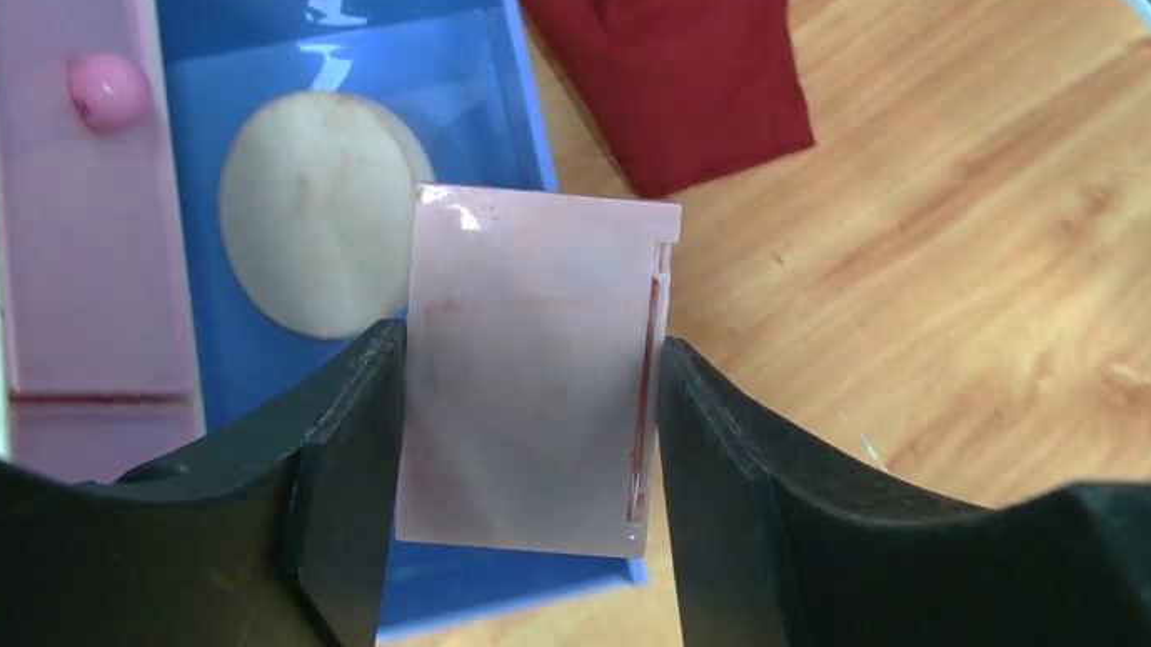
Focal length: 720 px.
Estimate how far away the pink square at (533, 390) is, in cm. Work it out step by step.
Real size ~ 7.1 cm
Edges: (521, 548), (549, 194)
Size in the image = sqrt((549 - 521)**2 + (548 - 194)**2) = 355 px
Distance from the camera = focal length * real size / size in the image = 720 * 7.1 / 355 = 14.4 cm
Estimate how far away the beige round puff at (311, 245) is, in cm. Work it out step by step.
Real size ~ 8.6 cm
Edges: (294, 331), (344, 93)
Size in the image = sqrt((344 - 294)**2 + (331 - 93)**2) = 243 px
Distance from the camera = focal length * real size / size in the image = 720 * 8.6 / 243 = 25.5 cm
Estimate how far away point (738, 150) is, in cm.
38.4
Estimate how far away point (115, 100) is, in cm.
17.1
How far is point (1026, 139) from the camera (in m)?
0.397
